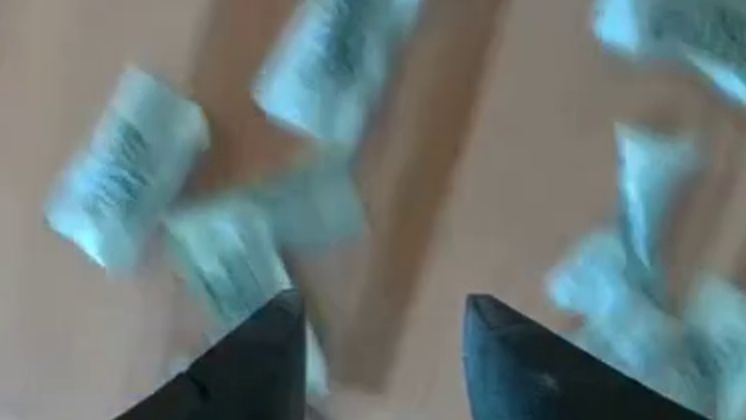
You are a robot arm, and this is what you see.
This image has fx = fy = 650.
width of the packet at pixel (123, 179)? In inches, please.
~1.3 inches

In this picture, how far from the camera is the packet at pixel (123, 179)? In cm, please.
~20.4 centimeters

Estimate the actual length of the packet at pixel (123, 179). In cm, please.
~5.9 centimeters

